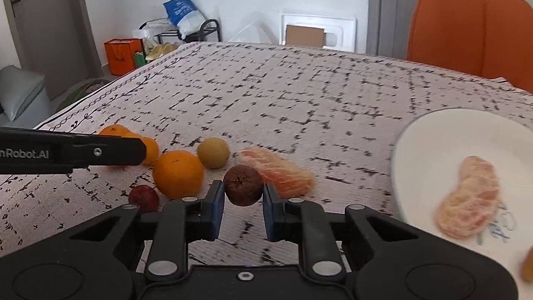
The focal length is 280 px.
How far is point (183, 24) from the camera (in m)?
1.749
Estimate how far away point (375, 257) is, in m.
0.057
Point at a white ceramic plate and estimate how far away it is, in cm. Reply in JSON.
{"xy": [430, 151], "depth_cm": 18.9}
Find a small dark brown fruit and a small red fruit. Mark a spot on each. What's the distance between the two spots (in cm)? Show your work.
Small dark brown fruit: at (242, 181), depth ≈ 12.9 cm
Small red fruit: at (142, 195), depth ≈ 18.8 cm
Gap across the image ≈ 7.7 cm
Depth gap = 18.8 - 12.9 = 5.9 cm
Distance = √(gap across the image² + depth gap²) = √(7.7² + 5.9²) = 9.7 cm
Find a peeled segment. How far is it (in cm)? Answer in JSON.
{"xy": [292, 181], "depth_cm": 19.0}
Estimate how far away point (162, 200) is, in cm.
20.4
